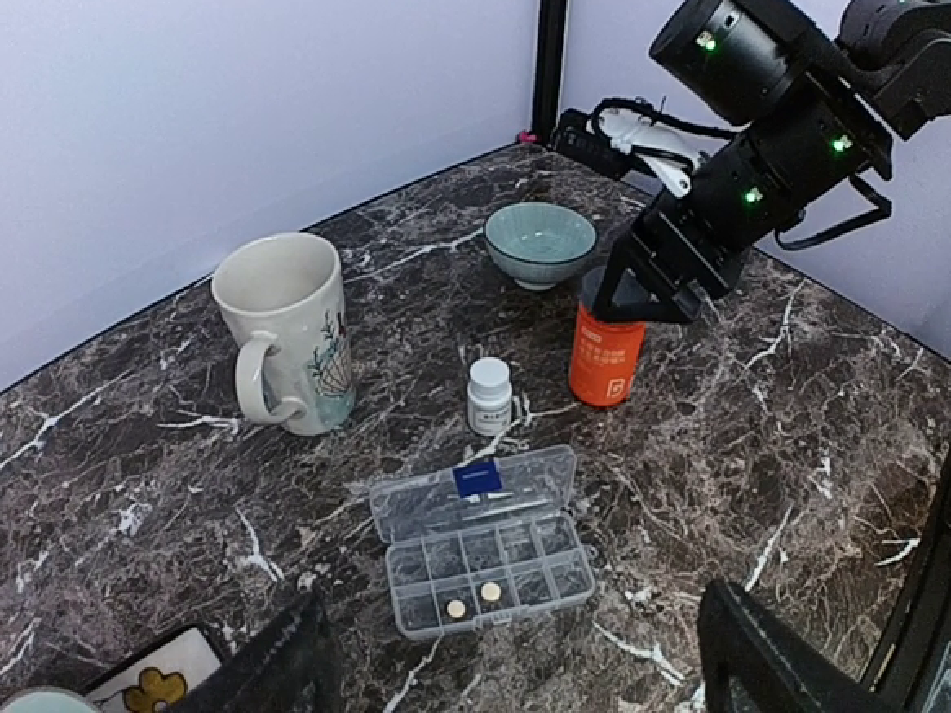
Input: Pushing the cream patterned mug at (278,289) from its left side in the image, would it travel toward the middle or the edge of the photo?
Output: the middle
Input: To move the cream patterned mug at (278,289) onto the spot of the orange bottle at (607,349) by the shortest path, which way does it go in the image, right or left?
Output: right
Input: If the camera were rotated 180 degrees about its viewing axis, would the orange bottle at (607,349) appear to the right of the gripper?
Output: no
